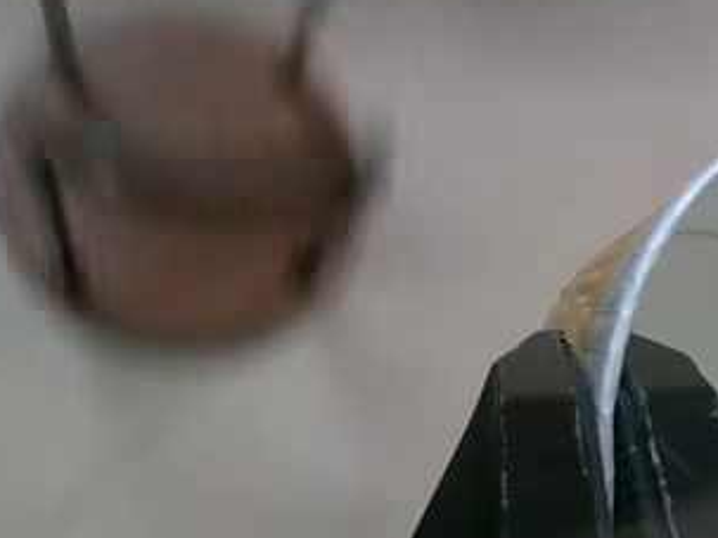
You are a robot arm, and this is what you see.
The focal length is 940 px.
Prompt: For this image, determine the depth of point <323, 93>. In mm, please. Roughly is fine.
Response: It's roughly 295 millimeters from the lens.

Prompt: What's the distance from my viewpoint to point <669, 517>, in mm? Roughly is fine.
Response: Maybe 62 millimeters.

Prompt: What's the depth of point <316, 285> in this frame, in mm? Roughly is fine.
Response: It's roughly 284 millimeters from the lens.

Prompt: Could you tell me how far apart point <548, 361> and point <323, 93> really are, in mm? Roughly is fine.
Response: About 226 millimeters.

